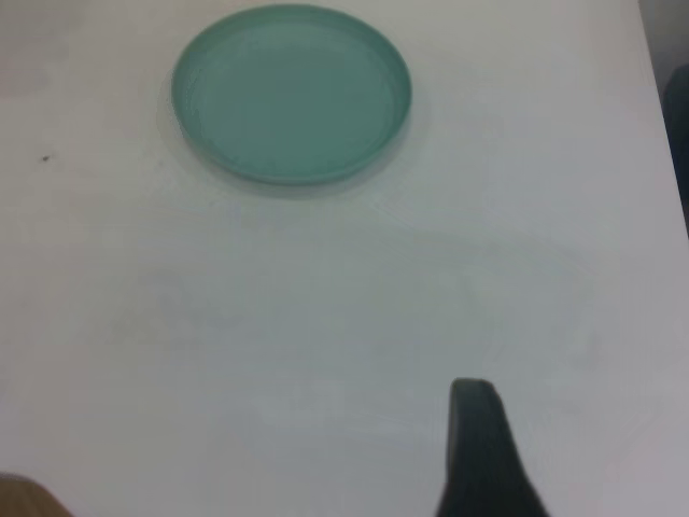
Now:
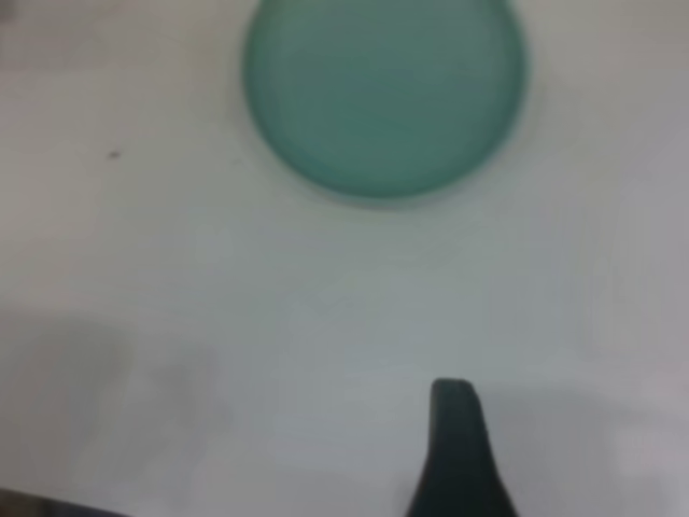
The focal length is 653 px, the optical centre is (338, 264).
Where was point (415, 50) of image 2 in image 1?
[309, 88]
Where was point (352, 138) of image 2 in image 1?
[258, 146]
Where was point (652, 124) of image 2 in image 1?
[499, 141]
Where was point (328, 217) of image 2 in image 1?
[237, 204]
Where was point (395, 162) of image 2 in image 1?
[295, 163]
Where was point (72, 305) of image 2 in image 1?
out of view
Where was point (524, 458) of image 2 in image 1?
[418, 390]
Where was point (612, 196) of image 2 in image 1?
[473, 189]
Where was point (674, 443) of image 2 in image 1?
[545, 370]
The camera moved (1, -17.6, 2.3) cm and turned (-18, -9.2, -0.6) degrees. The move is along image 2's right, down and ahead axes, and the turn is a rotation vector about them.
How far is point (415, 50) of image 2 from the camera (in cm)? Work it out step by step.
Same point in image 1: (309, 88)
Lens distortion: small
With the camera's turn undone = (309, 88) rotated by (18, 9.2, 0.6) degrees = (422, -164)
Parallax in y = -164 - 50 = -214 px
Pixels from centre = -164 - 264 = -428 px
Depth = (focal length · move down - pixels from centre · move ahead) / parallax = (653 · (-17.6) - (-428) · 2.3) / (-214) = (-11492.8 - (-984.4)) / (-214) = -10508.4 / (-214) = 49.1 cm
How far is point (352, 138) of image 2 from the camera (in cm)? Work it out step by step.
Same point in image 1: (258, 146)
Lens distortion: small
With the camera's turn undone = (258, 146) rotated by (18, 9.2, 0.6) degrees = (364, -86)
Parallax in y = -86 - 138 = -224 px
Pixels from centre = -86 - 264 = -350 px
Depth = (focal length · move down - pixels from centre · move ahead) / parallax = (653 · (-17.6) - (-350) · 2.3) / (-224) = (-11492.8 - (-805)) / (-224) = -10687.8 / (-224) = 47.7 cm
